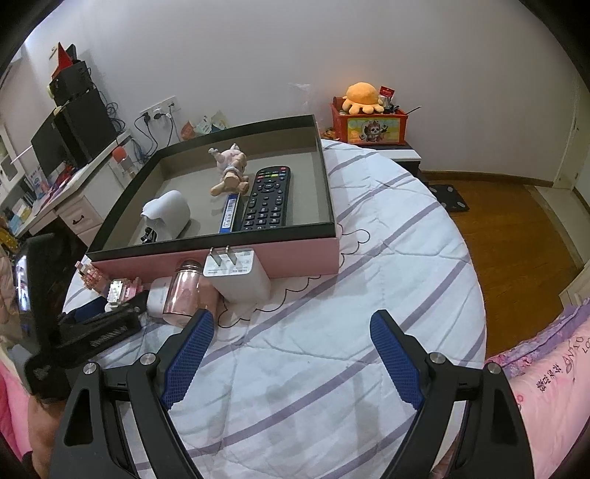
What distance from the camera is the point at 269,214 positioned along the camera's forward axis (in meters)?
0.222

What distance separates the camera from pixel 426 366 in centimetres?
6.5

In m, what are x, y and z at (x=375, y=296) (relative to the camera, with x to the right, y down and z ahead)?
(0.069, 0.035, 0.173)

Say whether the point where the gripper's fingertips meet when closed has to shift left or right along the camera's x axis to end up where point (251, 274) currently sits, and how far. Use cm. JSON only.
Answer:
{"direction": "left", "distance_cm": 2.9}

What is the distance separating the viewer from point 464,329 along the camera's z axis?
137 mm

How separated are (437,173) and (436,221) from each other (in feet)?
4.775

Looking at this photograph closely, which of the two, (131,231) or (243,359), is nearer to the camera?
(243,359)

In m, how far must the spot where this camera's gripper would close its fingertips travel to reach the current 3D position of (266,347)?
0.054

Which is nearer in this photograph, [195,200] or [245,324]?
[245,324]

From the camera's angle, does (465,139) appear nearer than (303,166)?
No

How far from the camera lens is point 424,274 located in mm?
175

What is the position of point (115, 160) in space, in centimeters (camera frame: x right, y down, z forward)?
(-91.0, -47.9, 85.0)

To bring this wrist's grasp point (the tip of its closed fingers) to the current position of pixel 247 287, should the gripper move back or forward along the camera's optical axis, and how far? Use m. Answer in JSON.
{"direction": "forward", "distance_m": 0.042}

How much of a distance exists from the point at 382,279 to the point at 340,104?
1.018 meters

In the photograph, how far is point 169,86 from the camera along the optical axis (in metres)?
0.808

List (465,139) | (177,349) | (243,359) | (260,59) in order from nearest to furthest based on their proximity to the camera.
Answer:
(177,349)
(243,359)
(260,59)
(465,139)

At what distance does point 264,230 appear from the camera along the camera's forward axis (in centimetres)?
16.0

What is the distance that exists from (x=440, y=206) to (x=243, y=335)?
258mm

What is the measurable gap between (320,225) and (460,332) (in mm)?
143

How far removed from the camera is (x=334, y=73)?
2.711 feet

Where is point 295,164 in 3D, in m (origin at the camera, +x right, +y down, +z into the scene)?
(0.007, -0.126, 0.308)

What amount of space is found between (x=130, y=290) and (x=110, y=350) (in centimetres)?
7.5

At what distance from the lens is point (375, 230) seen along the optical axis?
0.214 m

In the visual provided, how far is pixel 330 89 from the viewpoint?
894 mm

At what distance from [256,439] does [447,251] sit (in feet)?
0.752

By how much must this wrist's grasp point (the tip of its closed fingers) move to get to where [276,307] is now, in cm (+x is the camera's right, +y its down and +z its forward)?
(-1.3, 0.8, 5.5)

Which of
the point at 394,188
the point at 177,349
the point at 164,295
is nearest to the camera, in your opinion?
the point at 177,349
